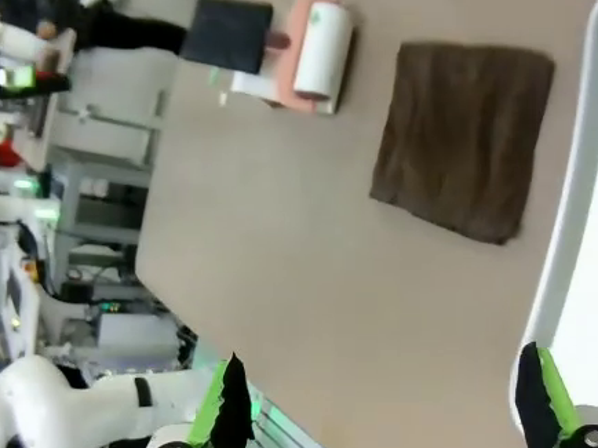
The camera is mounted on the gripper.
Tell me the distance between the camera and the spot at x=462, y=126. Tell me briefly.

About 409 mm.

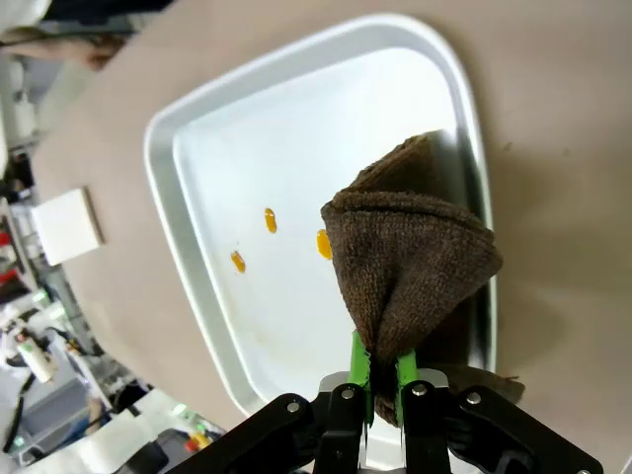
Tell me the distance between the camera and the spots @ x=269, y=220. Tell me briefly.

About 285 mm.

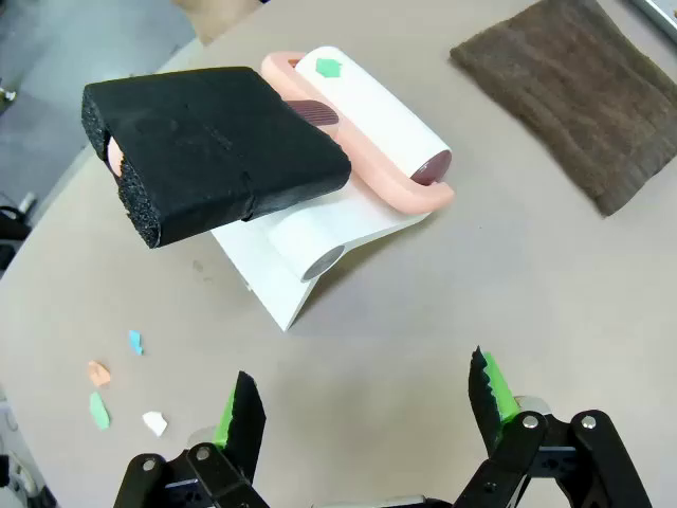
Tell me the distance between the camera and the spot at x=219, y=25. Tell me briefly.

About 349 mm.

